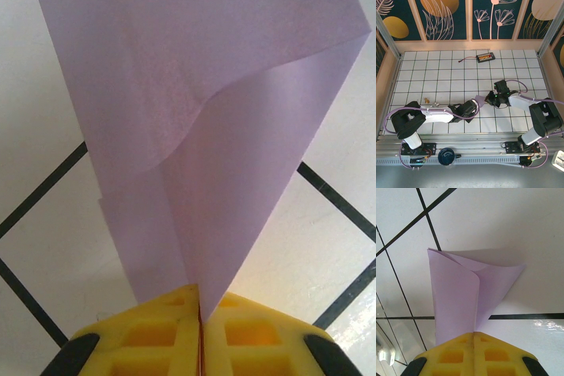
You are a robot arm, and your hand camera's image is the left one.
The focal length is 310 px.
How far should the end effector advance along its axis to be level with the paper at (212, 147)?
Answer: Close to 3.5 cm.
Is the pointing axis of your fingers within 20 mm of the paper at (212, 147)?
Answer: No.
